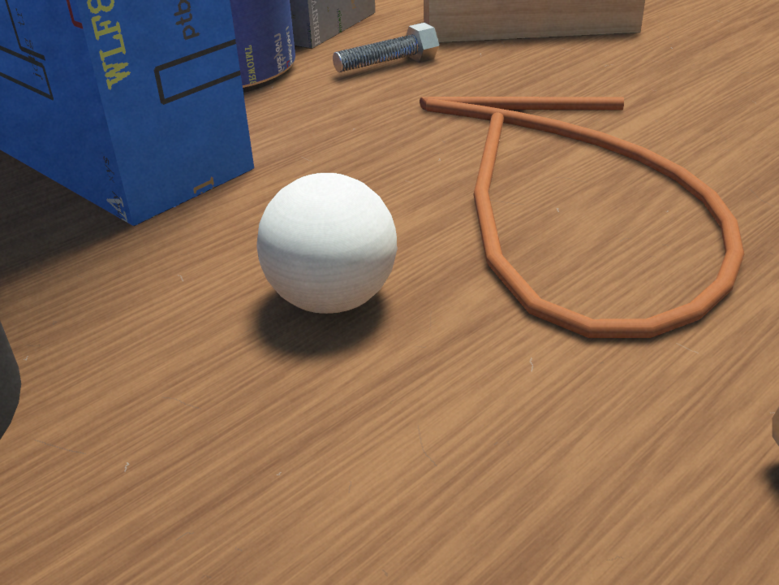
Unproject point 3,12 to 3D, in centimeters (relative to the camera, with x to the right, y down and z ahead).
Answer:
(-13.0, -9.4, 27.6)

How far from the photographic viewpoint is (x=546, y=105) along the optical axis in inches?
13.74

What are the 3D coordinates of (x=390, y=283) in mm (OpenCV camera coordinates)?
(0, -3, 252)

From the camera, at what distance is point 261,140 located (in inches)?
13.31

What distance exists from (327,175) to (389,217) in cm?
2.0

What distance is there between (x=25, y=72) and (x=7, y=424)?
139 millimetres

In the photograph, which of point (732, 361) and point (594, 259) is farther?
point (594, 259)

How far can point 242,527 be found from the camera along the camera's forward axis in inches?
7.04

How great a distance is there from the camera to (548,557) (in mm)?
170

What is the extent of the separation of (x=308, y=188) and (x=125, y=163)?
0.085m

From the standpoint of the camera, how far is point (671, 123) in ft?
1.106

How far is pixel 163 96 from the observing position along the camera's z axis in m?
0.273

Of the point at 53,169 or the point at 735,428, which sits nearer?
the point at 735,428

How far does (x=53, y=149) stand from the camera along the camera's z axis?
0.985 ft

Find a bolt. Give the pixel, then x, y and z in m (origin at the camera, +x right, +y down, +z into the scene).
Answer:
(393, 49), at (0.002, -0.116, 0.392)

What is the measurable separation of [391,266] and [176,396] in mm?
68

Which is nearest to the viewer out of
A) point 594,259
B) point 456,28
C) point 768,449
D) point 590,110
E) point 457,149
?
point 768,449

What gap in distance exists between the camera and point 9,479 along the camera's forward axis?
0.193 metres
